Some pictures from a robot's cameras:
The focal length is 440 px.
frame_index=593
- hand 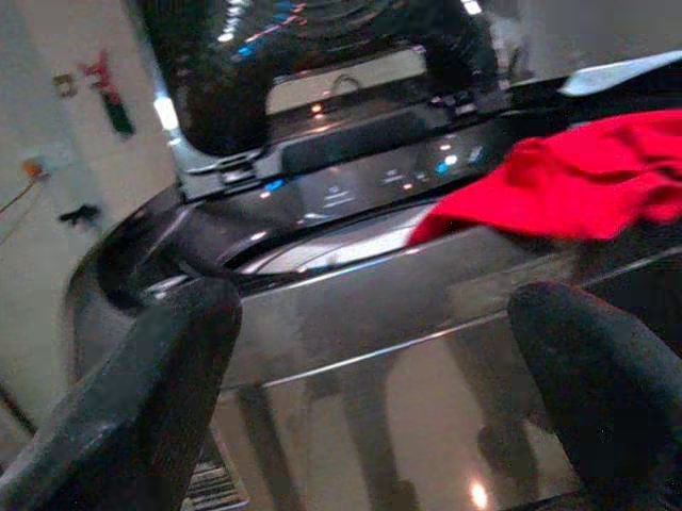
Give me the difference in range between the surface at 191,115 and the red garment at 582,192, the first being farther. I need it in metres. about 0.285m
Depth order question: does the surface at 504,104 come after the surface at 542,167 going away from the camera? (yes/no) yes
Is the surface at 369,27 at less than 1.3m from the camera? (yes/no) yes
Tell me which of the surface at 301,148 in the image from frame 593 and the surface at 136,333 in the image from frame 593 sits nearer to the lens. the surface at 136,333 in the image from frame 593
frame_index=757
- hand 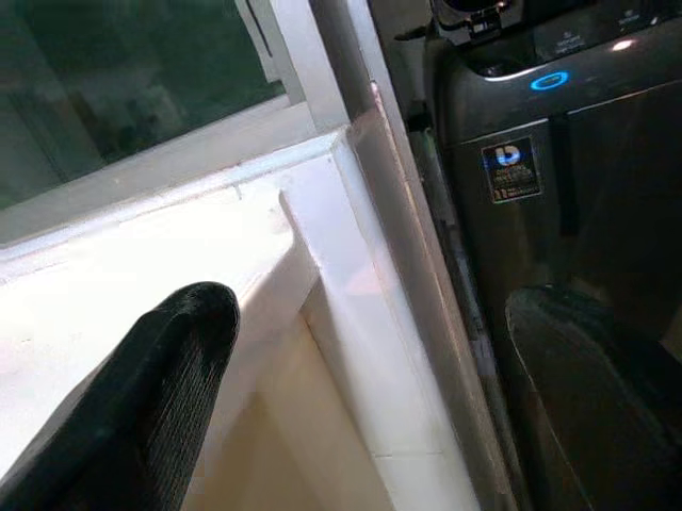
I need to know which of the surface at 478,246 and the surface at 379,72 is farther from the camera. the surface at 478,246
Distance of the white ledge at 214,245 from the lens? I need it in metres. about 0.311m
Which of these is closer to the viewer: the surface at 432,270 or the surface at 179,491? the surface at 179,491
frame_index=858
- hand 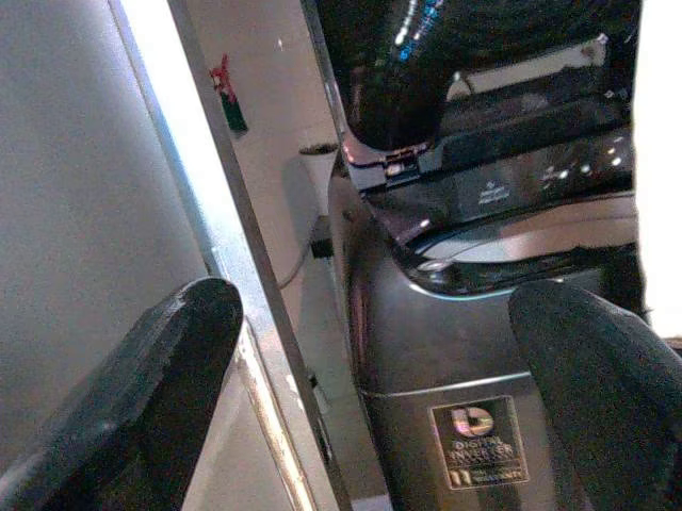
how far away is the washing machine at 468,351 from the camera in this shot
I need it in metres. about 0.242m
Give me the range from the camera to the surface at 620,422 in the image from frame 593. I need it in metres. about 0.067m
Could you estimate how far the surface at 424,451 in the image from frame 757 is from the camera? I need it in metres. about 0.362m
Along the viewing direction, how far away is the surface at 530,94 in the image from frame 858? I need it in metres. about 0.578m
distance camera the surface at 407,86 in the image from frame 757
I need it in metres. about 0.399m
